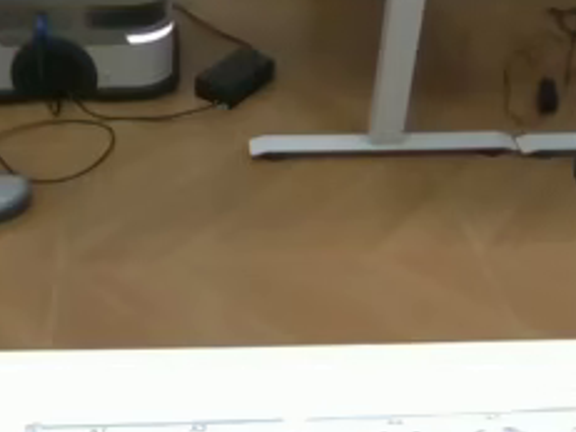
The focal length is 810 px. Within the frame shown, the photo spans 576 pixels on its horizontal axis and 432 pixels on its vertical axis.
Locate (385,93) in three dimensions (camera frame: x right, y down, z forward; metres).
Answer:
(0.199, -0.258, 1.717)

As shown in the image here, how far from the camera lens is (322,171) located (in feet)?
5.741

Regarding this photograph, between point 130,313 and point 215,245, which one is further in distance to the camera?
point 215,245

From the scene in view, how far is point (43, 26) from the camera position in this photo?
70.24 inches

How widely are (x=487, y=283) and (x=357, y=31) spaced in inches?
39.63

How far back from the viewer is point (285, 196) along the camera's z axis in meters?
1.678

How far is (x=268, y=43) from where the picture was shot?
2.196 metres

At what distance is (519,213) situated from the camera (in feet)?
5.534

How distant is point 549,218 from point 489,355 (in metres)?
1.321

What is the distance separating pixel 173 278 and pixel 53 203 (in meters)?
0.330

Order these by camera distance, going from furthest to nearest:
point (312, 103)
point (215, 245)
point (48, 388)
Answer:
1. point (312, 103)
2. point (215, 245)
3. point (48, 388)

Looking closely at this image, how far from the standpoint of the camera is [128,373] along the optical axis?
400mm

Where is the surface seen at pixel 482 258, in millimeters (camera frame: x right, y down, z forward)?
(361, 78, 1575)

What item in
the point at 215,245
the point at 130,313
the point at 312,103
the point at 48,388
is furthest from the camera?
the point at 312,103

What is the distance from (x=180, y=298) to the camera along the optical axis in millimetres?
1427

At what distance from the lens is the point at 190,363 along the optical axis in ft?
1.347

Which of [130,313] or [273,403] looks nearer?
[273,403]

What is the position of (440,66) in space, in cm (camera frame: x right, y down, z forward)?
(39.4, -39.7, 216.4)

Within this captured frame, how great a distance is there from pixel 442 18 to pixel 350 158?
0.800 m

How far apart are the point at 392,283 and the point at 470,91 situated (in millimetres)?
771

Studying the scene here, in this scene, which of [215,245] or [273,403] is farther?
[215,245]

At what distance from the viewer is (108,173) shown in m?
1.699

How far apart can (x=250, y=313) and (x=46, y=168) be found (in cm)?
59.7
